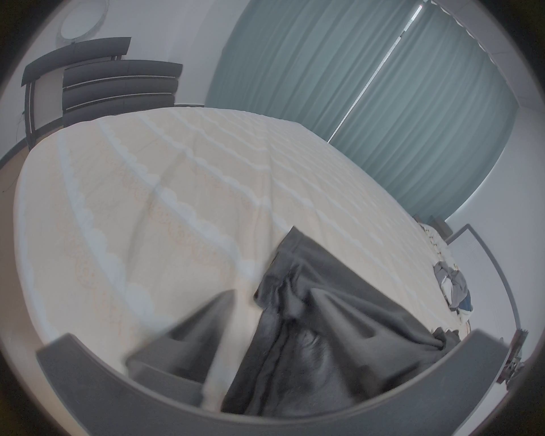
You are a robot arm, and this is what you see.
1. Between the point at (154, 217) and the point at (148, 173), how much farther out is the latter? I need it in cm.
2.4 cm.
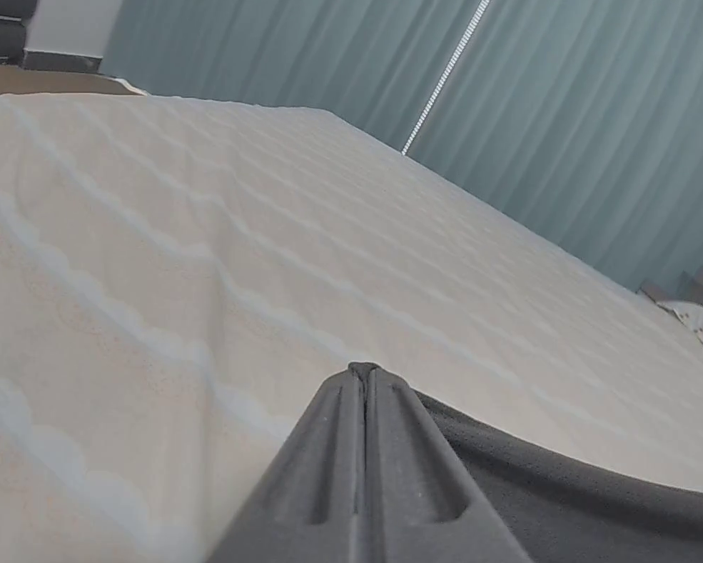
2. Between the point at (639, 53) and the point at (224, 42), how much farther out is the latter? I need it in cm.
35.1 cm.
